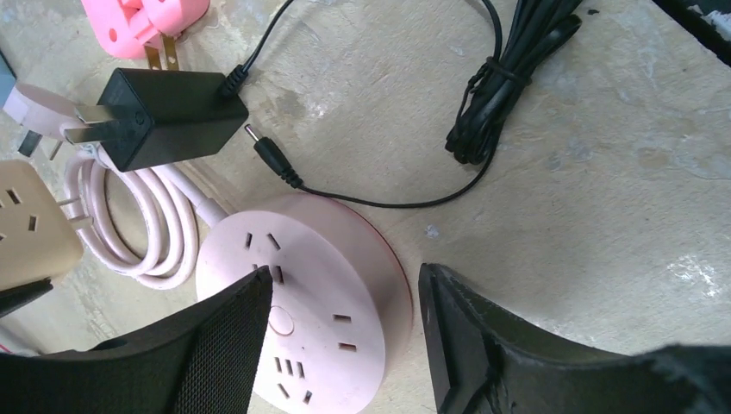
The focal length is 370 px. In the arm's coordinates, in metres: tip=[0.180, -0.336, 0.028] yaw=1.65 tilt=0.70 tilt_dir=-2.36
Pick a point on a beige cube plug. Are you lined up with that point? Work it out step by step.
Beige cube plug: pixel (41, 249)
Going straight down, the gripper lands at: (351, 270)
Offset right in the picture ≈ -0.131 m
Offset up in the picture ≈ -0.001 m
Picture right, in the arm's axes = (cos(yaw), sin(yaw)) = (cos(1.65), sin(1.65)) = (-0.079, 0.997)
Picture up, in the arm's axes = (-sin(yaw), cos(yaw)) = (-0.997, -0.079)
Move = offset right × picture right + offset up × picture up = -0.131 × (-0.079, 0.997) + (-0.001) × (-0.997, -0.079) = (0.011, -0.131) m
Goal = tip + move = (0.180, -0.336) + (0.011, -0.131) = (0.191, -0.467) m
Distance to move = √(0.011² + (-0.131)²) = 0.131 m
Lined up (within 0.02 m)? 0.131 ≥ 0.02, so no
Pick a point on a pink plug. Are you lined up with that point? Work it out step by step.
Pink plug: pixel (130, 21)
Going straight down, the gripper lands at: (351, 270)
Offset right in the picture ≈ -0.116 m
Offset up in the picture ≈ 0.096 m
Picture right, in the arm's axes = (cos(yaw), sin(yaw)) = (cos(1.65), sin(1.65)) = (-0.079, 0.997)
Picture up, in the arm's axes = (-sin(yaw), cos(yaw)) = (-0.997, -0.079)
Move = offset right × picture right + offset up × picture up = -0.116 × (-0.079, 0.997) + 0.096 × (-0.997, -0.079) = (-0.087, -0.123) m
Goal = tip + move = (0.180, -0.336) + (-0.087, -0.123) = (0.093, -0.459) m
Distance to move = √((-0.087)² + (-0.123)²) = 0.151 m
Lined up (within 0.02 m)? 0.151 ≥ 0.02, so no
